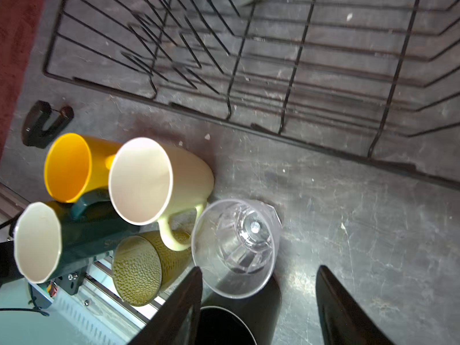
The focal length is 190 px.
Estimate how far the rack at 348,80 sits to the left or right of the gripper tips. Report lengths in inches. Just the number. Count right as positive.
4.4

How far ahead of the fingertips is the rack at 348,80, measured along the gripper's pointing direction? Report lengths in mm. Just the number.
200

